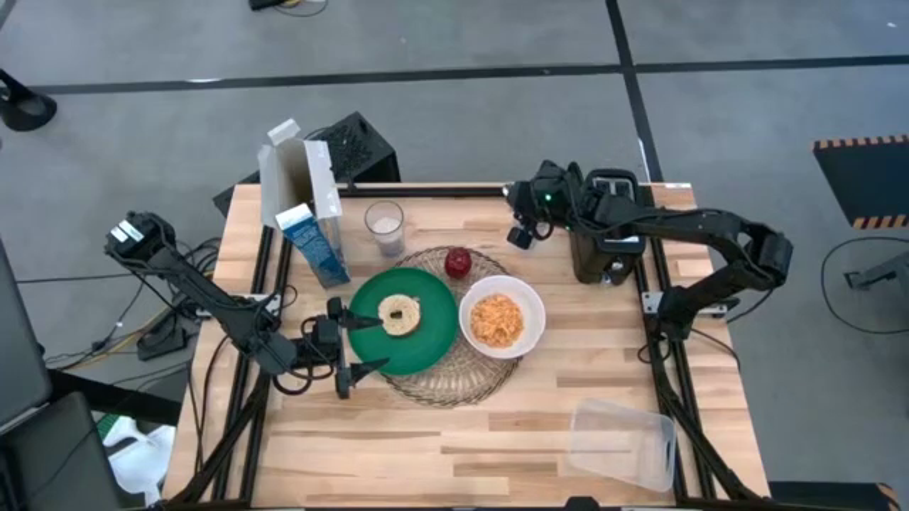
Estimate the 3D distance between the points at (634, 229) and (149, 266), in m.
0.786
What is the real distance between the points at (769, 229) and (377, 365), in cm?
68.0
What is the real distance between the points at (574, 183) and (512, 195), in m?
0.135
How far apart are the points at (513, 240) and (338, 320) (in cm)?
37.3
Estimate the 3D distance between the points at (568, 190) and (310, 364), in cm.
54.4
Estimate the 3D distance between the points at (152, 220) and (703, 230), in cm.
88.6
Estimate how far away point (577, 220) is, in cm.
78.6
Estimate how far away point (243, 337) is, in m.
0.781
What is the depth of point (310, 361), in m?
0.795
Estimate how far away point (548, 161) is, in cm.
89.8
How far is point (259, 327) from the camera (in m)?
0.793
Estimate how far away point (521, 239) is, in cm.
91.1
